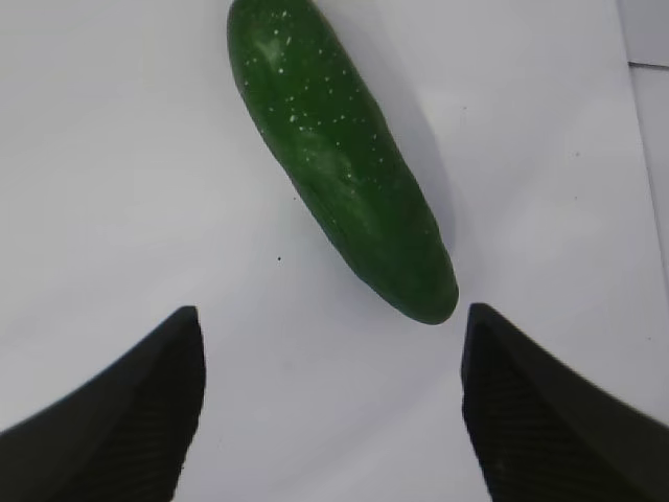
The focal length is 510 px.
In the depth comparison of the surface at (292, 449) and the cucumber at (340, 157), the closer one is the cucumber at (340, 157).
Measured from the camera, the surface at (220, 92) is 255 millimeters away.
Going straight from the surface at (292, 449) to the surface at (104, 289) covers 141 millimeters.
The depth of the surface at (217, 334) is 275 millimeters.
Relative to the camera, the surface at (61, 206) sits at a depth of 240 millimeters.
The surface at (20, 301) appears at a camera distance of 241 millimeters.
